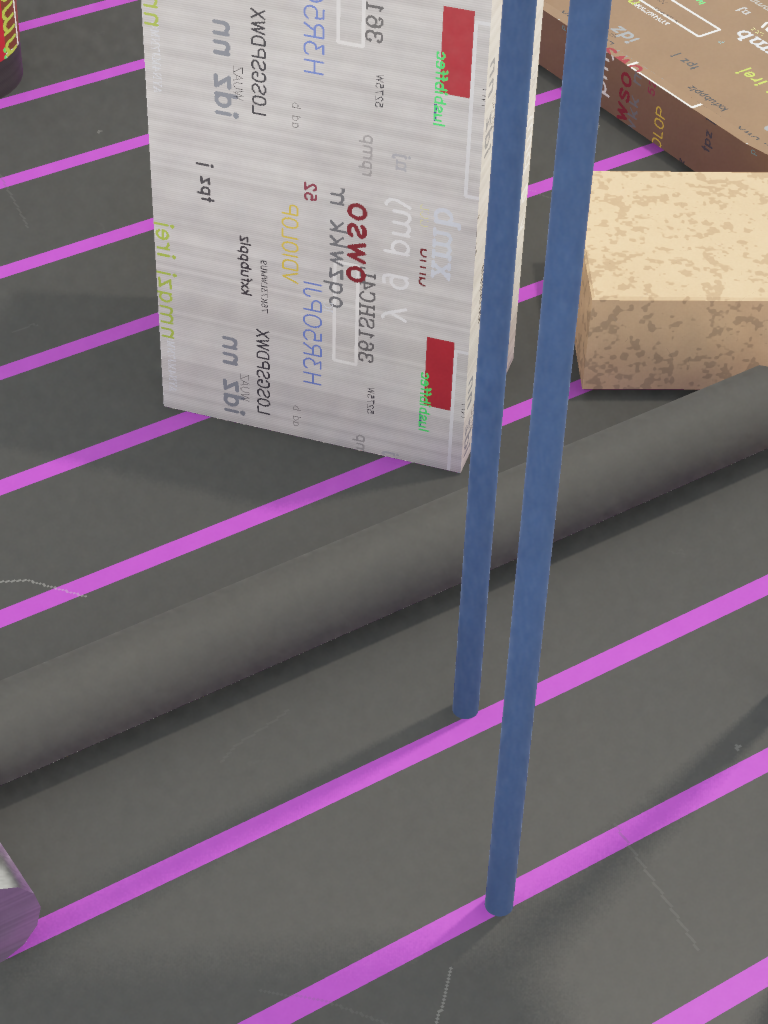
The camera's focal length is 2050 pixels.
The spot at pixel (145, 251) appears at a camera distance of 0.71 meters.
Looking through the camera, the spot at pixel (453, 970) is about 0.49 meters away.
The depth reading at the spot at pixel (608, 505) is 0.59 meters.
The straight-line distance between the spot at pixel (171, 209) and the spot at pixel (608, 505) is 0.15 meters.
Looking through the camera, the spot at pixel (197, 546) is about 0.60 meters away.
